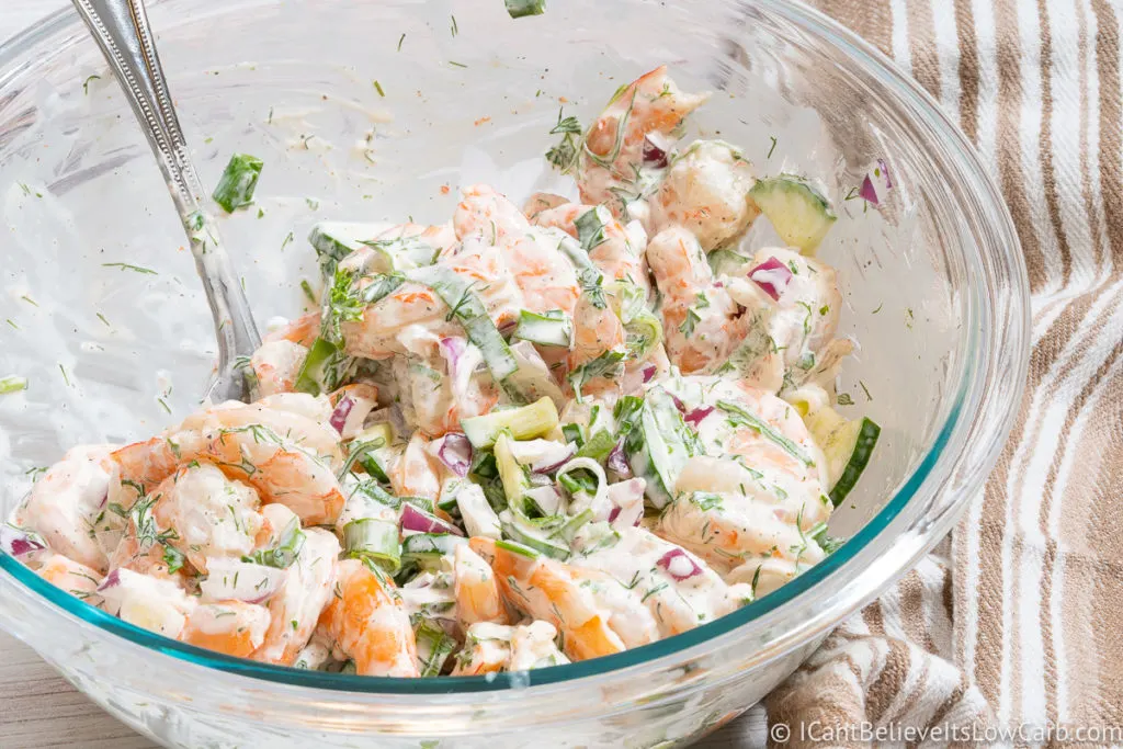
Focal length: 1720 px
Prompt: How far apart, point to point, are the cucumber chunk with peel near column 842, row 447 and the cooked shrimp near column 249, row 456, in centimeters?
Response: 14.3

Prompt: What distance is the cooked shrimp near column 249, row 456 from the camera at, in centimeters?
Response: 38.0

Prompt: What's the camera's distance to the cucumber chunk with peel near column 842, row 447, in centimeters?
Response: 41.8

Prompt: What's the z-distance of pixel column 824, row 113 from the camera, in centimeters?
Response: 44.5

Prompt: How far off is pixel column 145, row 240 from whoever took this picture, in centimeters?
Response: 47.1

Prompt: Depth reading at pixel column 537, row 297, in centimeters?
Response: 41.8

